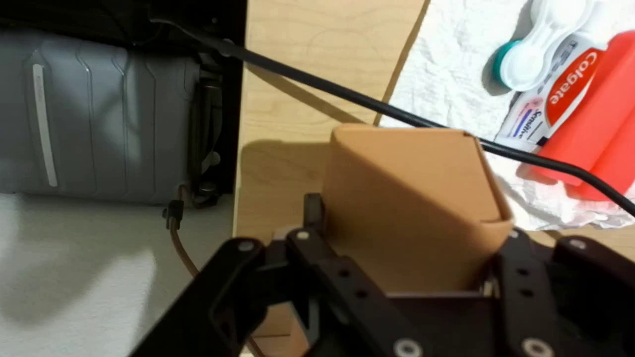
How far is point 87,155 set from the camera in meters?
0.764

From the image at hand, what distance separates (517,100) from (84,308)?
739 mm

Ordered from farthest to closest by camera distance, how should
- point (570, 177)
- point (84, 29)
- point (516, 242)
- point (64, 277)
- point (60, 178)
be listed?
1. point (60, 178)
2. point (64, 277)
3. point (84, 29)
4. point (570, 177)
5. point (516, 242)

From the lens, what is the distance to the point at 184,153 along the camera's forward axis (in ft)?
2.644

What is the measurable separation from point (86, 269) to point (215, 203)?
319 mm

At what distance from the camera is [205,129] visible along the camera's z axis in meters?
0.836

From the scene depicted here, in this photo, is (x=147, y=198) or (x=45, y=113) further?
(x=147, y=198)

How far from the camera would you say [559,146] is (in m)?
0.248

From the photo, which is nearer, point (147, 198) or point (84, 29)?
point (84, 29)

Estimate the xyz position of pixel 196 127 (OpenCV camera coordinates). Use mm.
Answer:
(-272, -115, 804)

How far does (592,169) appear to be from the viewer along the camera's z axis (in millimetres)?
264

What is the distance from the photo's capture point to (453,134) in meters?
0.144

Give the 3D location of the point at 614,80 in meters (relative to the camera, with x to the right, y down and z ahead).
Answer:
(0.186, -0.063, 0.230)

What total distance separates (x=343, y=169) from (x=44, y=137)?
820 millimetres

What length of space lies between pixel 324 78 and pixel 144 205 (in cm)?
80.1

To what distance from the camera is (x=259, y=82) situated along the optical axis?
20.6cm

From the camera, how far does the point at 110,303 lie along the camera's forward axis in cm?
66.4

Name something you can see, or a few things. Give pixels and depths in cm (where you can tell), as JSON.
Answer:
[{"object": "Colgate tube", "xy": [570, 87], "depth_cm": 22.9}, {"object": "case", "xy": [412, 198], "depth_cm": 11.9}, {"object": "black cable", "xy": [362, 99]}]
